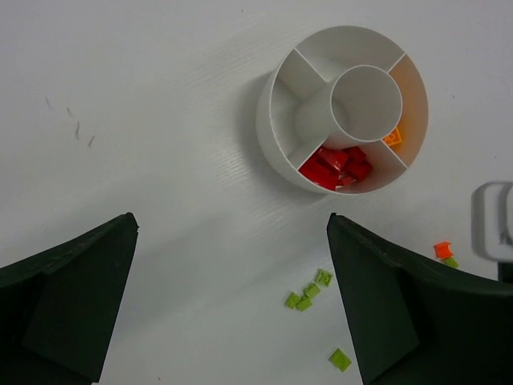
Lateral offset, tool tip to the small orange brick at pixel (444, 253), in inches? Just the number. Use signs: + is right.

9.8

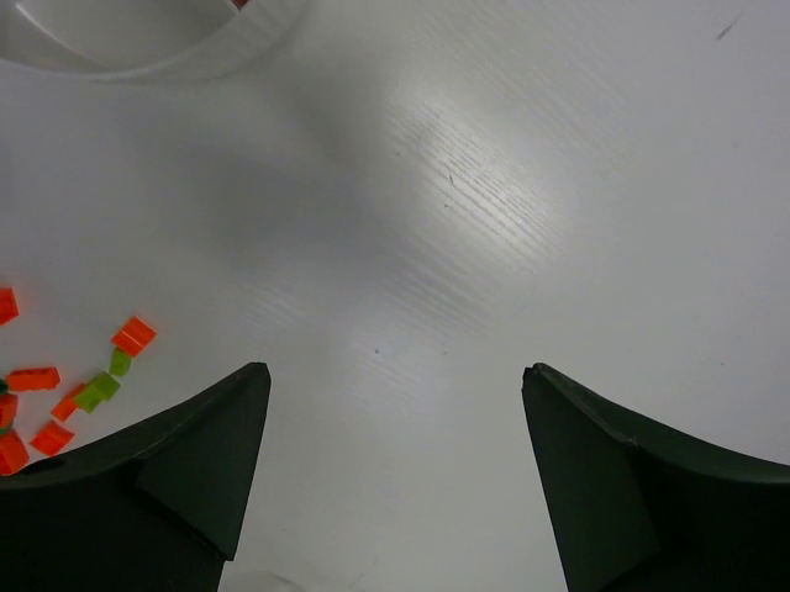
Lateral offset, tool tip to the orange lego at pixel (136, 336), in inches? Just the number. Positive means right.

-5.7

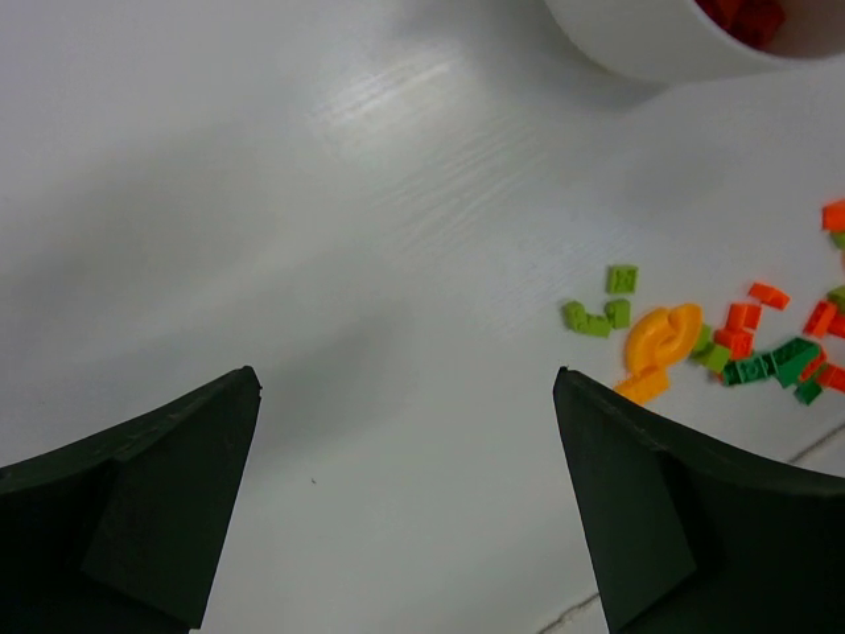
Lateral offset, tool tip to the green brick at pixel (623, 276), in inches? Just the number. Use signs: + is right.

4.7

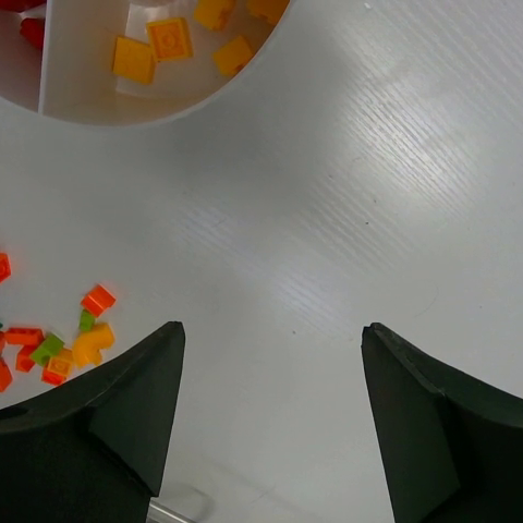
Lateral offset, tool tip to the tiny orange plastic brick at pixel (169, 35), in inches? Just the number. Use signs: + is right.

-1.8

